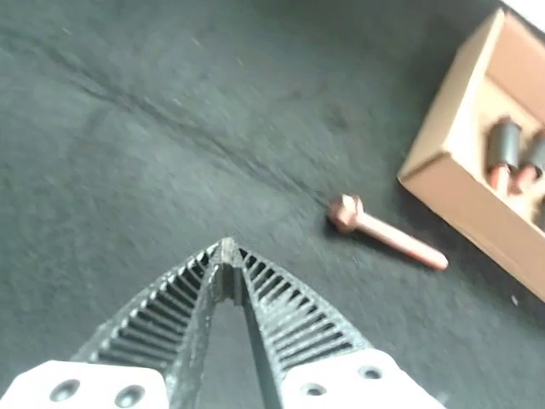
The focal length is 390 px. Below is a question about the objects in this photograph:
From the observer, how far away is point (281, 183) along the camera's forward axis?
0.199 m

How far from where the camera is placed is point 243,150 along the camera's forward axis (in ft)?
0.650

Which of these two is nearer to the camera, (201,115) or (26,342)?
(26,342)

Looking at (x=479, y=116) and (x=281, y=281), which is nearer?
(x=281, y=281)

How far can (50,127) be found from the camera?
0.550 feet

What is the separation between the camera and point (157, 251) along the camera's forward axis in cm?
16.4

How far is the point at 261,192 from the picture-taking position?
0.193 meters

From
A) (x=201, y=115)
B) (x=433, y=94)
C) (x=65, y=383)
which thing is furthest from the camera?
(x=433, y=94)

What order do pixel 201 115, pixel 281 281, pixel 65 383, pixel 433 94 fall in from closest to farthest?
pixel 65 383, pixel 281 281, pixel 201 115, pixel 433 94

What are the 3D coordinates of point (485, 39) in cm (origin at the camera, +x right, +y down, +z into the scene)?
(14.4, -10.4, 25.2)

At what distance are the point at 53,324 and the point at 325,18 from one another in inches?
9.26

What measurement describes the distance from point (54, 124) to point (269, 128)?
0.102 meters

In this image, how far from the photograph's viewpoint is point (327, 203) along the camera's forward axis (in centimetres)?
20.5

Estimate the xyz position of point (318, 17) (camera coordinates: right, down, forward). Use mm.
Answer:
(35, -120, 257)

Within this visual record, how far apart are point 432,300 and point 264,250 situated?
96mm

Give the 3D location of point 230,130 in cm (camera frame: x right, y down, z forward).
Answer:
(-1.8, -3.5, 19.9)

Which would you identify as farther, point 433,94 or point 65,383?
point 433,94

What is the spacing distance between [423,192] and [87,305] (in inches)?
7.18

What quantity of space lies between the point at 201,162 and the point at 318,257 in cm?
7.4

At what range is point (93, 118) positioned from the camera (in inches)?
6.91

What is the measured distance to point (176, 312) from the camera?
0.093m

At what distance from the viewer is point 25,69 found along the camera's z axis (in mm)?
173

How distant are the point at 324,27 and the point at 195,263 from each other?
0.202m
